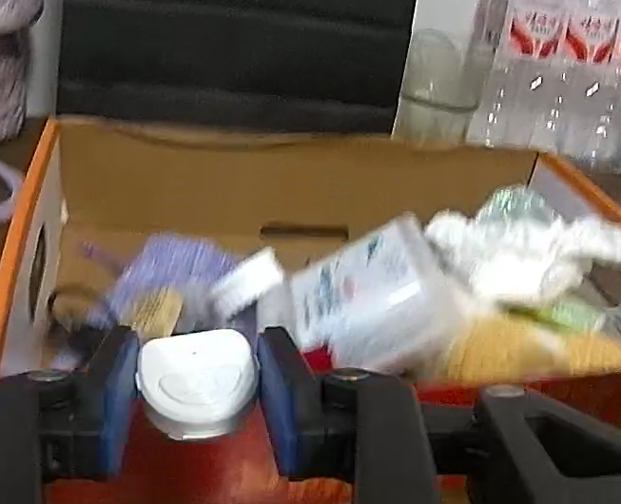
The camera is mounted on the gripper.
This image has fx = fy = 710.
**Where in the image do you see the cardboard box, and how far from the camera (in m)?**
(15, 255), 0.27 meters

**What's the spatial distance between the spot at (417, 431) and the spot at (476, 344) (m)? Round it. Just the number.**
0.22

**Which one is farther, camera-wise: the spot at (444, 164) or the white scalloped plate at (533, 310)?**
not in view

